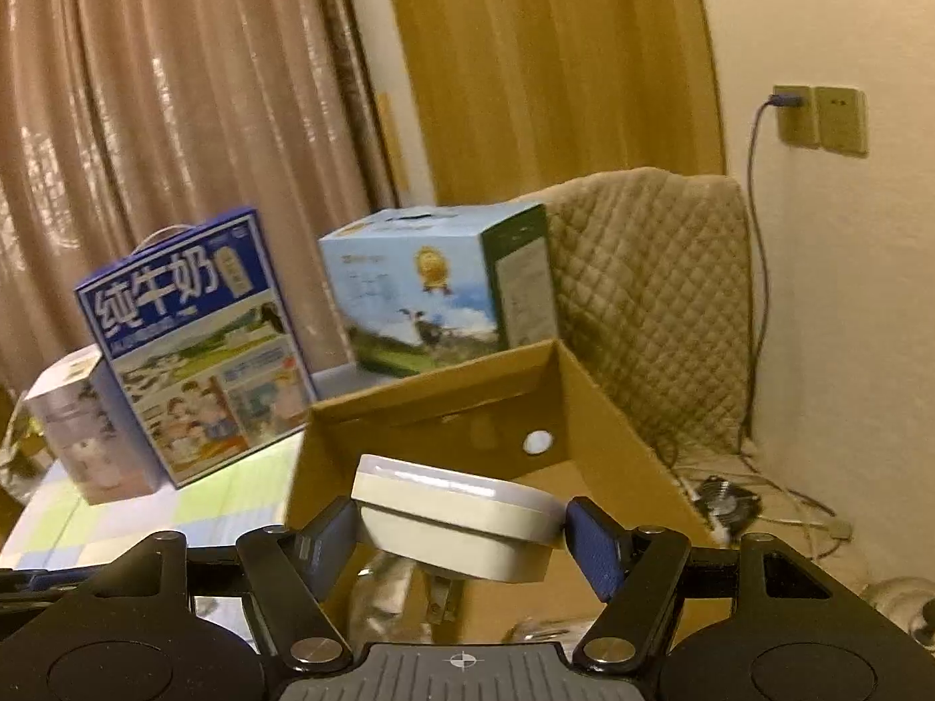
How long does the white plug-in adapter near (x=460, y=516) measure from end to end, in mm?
~54 mm
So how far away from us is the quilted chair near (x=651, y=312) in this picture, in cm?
~73.4 cm
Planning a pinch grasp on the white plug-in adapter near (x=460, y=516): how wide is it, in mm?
~26 mm
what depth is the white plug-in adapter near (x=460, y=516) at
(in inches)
~4.8 in
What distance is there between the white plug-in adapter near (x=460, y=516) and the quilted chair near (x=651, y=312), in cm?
~69.5 cm
